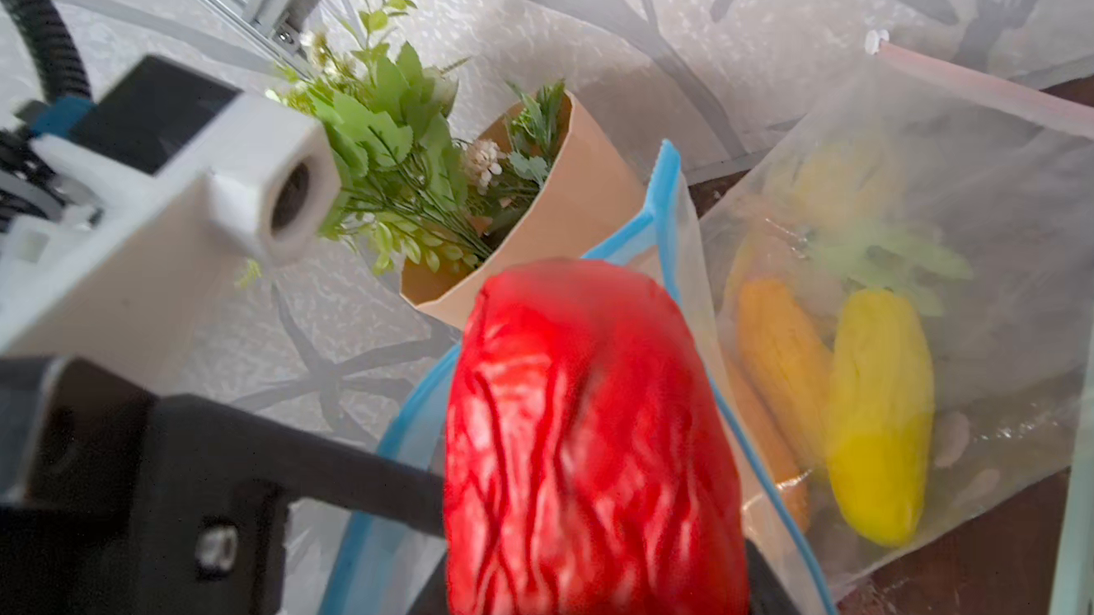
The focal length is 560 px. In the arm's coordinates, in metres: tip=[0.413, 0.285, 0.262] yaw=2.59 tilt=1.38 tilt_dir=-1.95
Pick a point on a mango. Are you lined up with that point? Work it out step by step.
Mango: pixel (586, 473)
Spot straight below the gripper: (602, 558)
Error right in the image ≈ 0.019 m, ignoring height (the point only appears left of the landing spot because of the viewpoint)
Error up in the image ≈ -0.002 m
Image right, in the arm's axes = (cos(yaw), sin(yaw)) = (cos(2.59), sin(2.59)) = (-0.852, 0.524)
Image up, in the arm's axes = (-sin(yaw), cos(yaw)) = (-0.524, -0.852)
Move = error right × image right + error up × image up = 0.019 × (-0.852, 0.524) + (-0.002) × (-0.524, -0.852) = (-0.015, 0.012) m
New position = tip + move = (0.413, 0.285) + (-0.015, 0.012) = (0.398, 0.297) m
Distance to move = √((-0.015)² + 0.012²) = 0.019 m
Lined up (within 0.02 m)? 0.019 < 0.02, so yes
